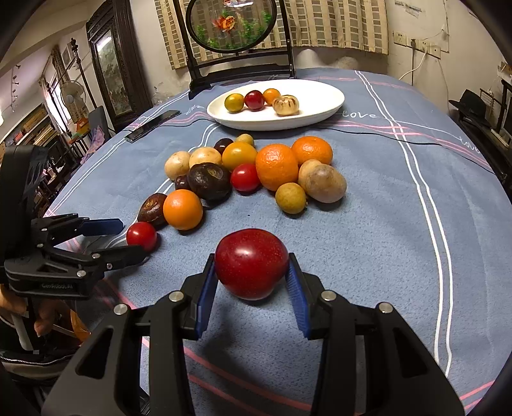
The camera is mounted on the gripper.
(1) Relative to the phone @ column 152, row 124, tell me if the small orange @ column 276, row 162 is right or left in the image.
Solution: right
(2) in the image, relative to the white oval plate @ column 320, row 100, is the phone @ column 152, row 124 left or right?
Solution: left
(3) To bring the large tan fruit @ column 324, row 184 over to the white oval plate @ column 320, row 100, does the robot need to move it down or up in the image?
Solution: up
